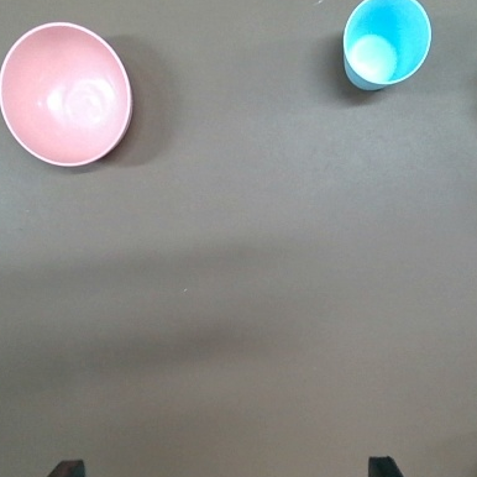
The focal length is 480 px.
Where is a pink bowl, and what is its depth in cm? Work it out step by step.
Position in the image: (64, 90)
Endpoints: (18, 141), (111, 48)
Size in pixels = sqrt((111 - 18)^2 + (141 - 48)^2) = 132 px
Real size: about 13.5 cm
Depth = focal length * real size / size in pixels = 480 * 13.5 / 132 = 49.1 cm
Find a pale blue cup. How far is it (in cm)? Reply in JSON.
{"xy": [388, 29], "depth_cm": 47.2}
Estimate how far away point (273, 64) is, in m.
0.50
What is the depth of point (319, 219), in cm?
52.8
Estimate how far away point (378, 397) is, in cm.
56.7
